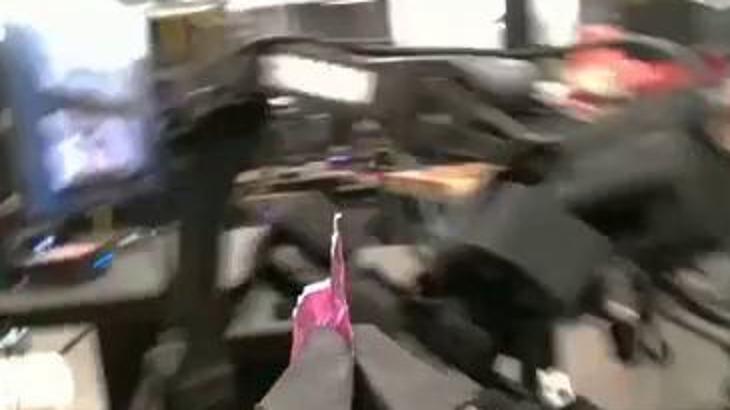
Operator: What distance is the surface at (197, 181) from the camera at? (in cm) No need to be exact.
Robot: about 53 cm
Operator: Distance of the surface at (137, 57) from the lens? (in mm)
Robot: about 1429 mm
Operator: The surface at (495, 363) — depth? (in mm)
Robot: about 281 mm
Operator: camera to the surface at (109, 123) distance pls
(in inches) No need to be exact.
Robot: about 49 in
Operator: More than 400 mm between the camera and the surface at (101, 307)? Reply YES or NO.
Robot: YES
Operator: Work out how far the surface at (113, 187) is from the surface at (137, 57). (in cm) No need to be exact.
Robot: about 37 cm
